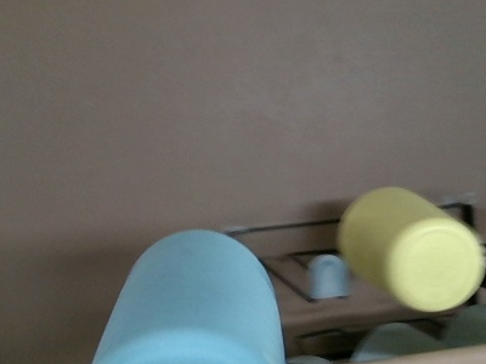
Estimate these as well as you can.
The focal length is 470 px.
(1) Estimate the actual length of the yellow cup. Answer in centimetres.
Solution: 10.2 cm
